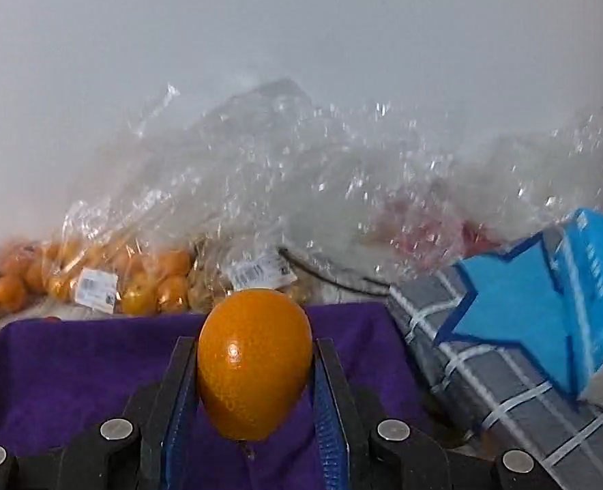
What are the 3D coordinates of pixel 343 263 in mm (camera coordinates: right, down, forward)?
(35, 16, 353)

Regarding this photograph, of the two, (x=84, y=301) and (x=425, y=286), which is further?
(x=84, y=301)

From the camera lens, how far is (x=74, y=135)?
39.7cm

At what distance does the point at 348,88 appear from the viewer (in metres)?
0.40

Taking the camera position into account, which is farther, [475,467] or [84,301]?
[84,301]

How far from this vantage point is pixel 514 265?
308 mm

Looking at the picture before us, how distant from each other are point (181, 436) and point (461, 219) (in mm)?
347

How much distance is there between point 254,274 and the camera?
351mm

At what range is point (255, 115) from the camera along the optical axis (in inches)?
15.50

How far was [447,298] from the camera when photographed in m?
0.28

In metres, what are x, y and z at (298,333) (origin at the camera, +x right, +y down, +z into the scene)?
(-0.001, 0.023, 0.109)

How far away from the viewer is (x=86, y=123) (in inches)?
15.47

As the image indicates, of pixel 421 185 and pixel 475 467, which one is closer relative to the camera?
pixel 475 467

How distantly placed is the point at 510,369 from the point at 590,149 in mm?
259

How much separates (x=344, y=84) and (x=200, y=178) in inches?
6.74

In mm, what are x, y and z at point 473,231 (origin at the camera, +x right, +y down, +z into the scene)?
(158, -12, 362)

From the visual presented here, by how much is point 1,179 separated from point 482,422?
54.0 cm

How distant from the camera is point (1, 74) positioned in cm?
35.3

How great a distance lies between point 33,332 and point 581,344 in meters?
0.42

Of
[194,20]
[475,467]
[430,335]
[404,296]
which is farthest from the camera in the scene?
[194,20]

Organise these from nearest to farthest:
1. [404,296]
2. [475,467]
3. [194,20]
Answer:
[475,467] < [404,296] < [194,20]

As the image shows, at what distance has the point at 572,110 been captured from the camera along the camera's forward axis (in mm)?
415

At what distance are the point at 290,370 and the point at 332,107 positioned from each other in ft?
1.14
